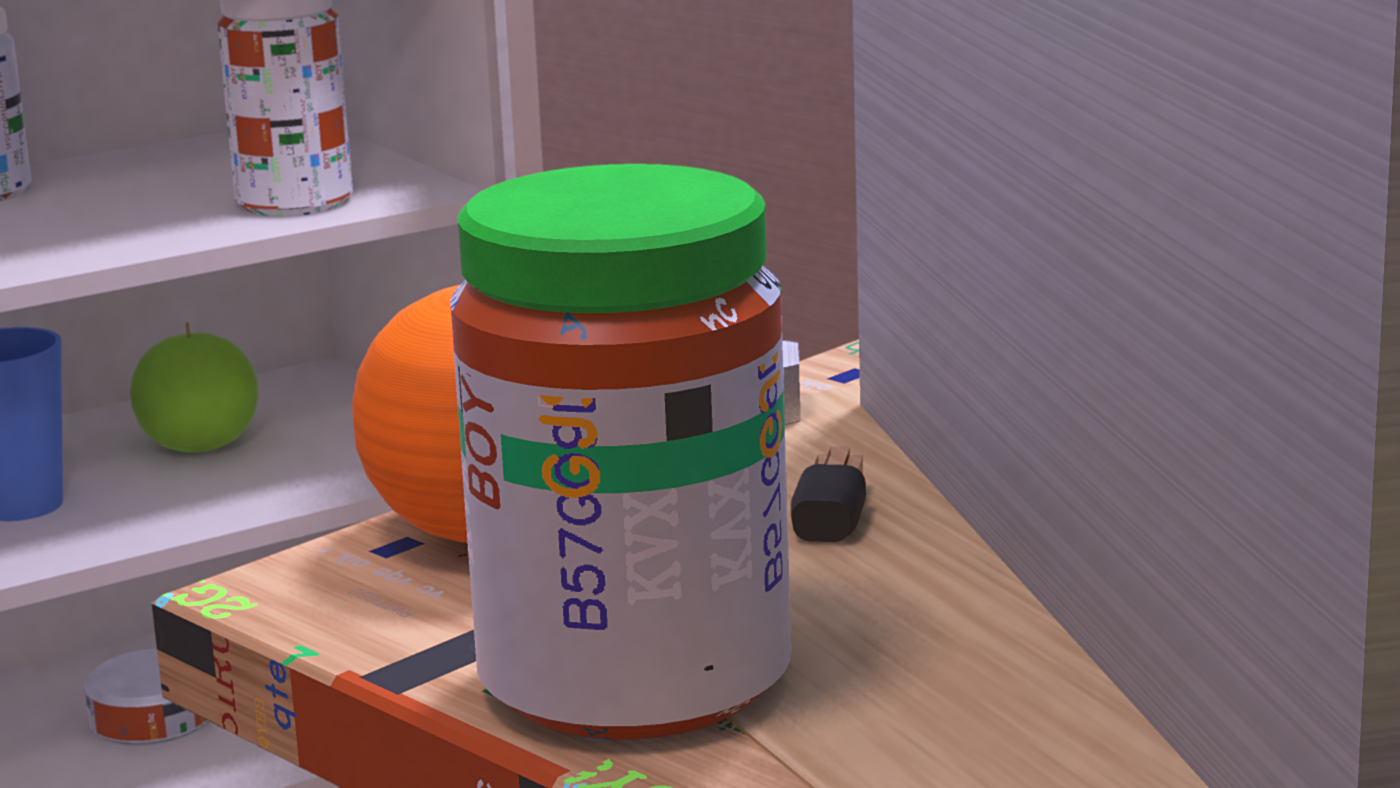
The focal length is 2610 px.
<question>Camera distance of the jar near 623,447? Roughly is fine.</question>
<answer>About 20 in.</answer>
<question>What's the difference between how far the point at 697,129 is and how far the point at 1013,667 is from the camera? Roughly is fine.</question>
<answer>That's about 172 in.</answer>
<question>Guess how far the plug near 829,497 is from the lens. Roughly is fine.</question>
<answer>Approximately 25 in.</answer>
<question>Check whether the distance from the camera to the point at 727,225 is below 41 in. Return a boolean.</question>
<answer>True</answer>
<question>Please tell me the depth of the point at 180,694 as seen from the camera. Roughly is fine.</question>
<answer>It's roughly 25 in from the lens.</answer>
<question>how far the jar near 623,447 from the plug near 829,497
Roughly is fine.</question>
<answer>I get 5 in.</answer>
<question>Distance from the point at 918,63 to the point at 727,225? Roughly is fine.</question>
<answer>approx 6 in</answer>
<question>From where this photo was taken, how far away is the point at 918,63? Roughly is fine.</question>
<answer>Approximately 26 in.</answer>
